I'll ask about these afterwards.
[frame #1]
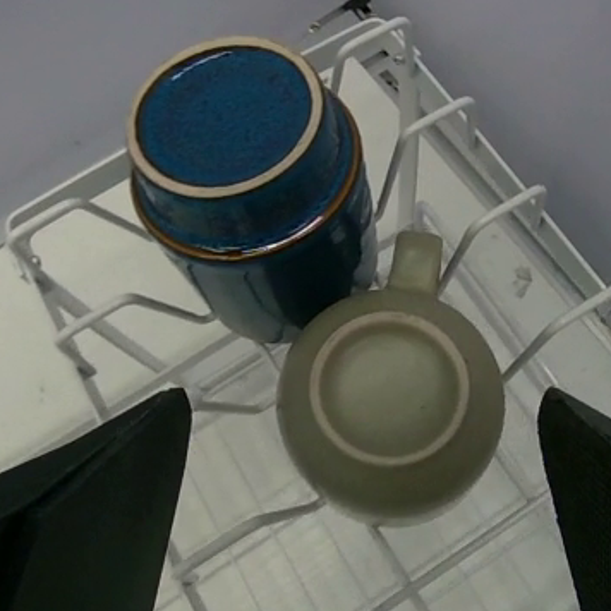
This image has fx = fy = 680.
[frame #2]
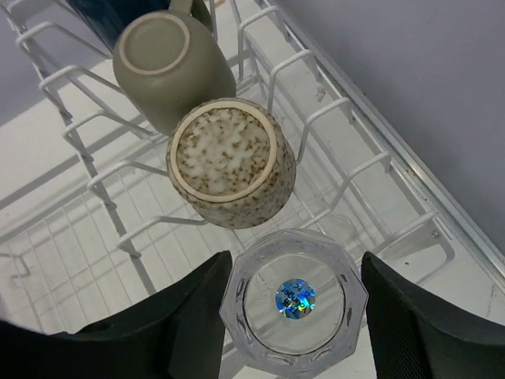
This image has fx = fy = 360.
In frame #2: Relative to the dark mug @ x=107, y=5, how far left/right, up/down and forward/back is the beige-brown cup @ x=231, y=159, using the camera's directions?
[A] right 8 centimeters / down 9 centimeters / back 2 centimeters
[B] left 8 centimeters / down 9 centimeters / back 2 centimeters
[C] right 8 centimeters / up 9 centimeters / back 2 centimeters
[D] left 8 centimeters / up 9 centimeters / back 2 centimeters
[A]

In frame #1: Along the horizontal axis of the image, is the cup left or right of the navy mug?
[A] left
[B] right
[B]

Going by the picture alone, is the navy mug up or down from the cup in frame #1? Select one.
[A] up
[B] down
[A]

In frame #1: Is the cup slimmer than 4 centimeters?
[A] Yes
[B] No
[B]

